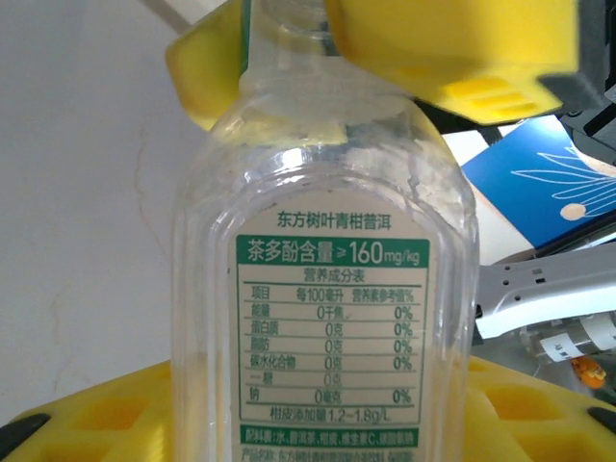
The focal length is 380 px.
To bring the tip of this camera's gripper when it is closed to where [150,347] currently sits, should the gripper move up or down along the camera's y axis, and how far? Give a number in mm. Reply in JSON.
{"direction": "down", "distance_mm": 64}

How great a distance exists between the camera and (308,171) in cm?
6.3

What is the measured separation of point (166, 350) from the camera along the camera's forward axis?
0.322 meters

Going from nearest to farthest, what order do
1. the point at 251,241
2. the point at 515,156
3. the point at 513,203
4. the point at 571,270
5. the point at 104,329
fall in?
1. the point at 251,241
2. the point at 104,329
3. the point at 571,270
4. the point at 515,156
5. the point at 513,203

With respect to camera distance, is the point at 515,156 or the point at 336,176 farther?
the point at 515,156

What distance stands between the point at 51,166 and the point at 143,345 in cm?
18.3

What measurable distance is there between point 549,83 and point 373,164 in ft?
0.101

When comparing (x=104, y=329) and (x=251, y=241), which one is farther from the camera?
(x=104, y=329)

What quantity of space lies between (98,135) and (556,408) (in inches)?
17.01

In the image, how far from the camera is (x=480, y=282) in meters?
0.382

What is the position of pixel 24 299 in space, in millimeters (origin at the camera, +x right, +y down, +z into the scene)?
(-210, 51, 277)

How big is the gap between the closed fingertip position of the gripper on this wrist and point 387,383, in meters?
0.035

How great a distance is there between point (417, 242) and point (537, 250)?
0.737m

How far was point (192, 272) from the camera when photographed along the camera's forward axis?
6.5 centimetres

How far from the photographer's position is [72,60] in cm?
41.2

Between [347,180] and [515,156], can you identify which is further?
[515,156]

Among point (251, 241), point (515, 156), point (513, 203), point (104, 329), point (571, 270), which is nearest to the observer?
point (251, 241)

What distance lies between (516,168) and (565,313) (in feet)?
1.045

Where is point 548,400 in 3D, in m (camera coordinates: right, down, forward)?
(0.042, 0.030, 0.065)

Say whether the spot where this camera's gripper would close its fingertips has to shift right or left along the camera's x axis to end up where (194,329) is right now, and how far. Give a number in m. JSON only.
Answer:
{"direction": "left", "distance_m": 0.021}

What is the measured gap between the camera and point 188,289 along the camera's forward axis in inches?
2.57

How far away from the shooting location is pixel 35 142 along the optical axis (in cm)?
34.1

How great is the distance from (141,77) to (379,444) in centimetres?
51.0

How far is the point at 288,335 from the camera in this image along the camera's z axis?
0.201 ft

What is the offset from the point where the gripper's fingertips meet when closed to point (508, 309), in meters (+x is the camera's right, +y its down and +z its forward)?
(0.188, 0.040, 0.263)

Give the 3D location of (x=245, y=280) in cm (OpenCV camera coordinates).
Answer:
(-1.0, 0.8, 6.2)

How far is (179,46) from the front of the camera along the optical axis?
0.084 meters
